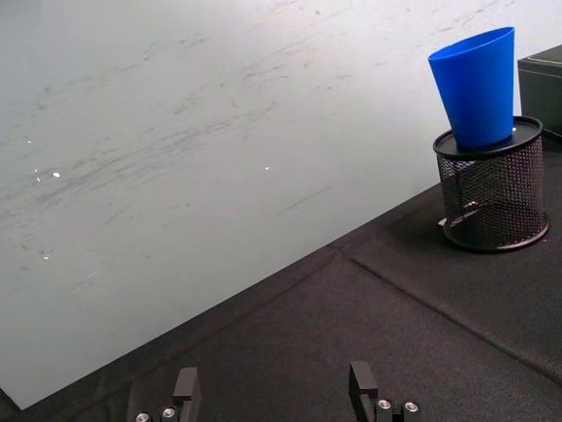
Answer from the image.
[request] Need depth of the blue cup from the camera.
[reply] 298 millimetres
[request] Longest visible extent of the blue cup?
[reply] 96 millimetres
